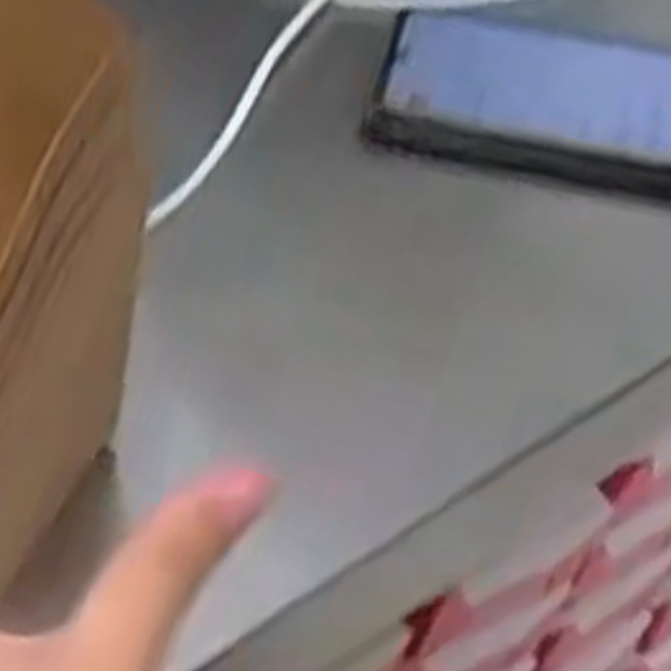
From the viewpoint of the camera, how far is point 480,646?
751 millimetres

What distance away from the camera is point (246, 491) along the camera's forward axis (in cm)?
29.2

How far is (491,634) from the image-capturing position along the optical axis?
2.456ft

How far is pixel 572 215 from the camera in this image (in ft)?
1.82

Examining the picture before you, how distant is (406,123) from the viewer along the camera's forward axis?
554 millimetres

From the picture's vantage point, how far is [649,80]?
0.58m

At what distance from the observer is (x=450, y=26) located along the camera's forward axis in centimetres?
59.7

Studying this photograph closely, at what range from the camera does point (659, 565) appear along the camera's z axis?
884 mm
